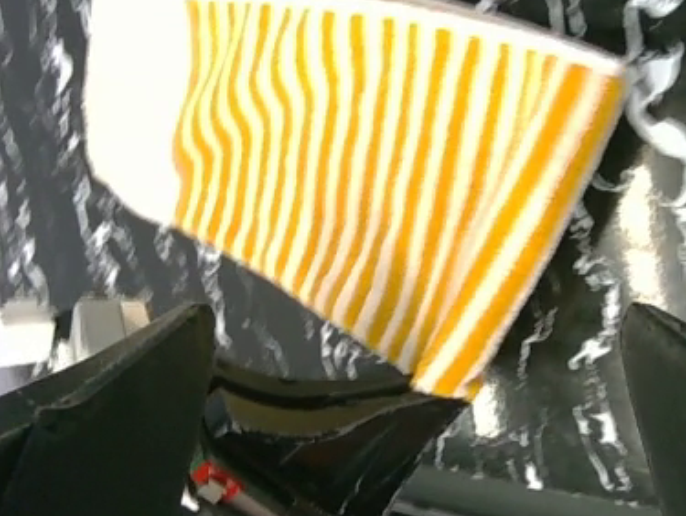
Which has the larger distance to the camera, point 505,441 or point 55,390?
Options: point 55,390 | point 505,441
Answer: point 505,441
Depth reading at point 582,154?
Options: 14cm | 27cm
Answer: 27cm
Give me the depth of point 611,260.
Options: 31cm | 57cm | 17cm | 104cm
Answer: 31cm
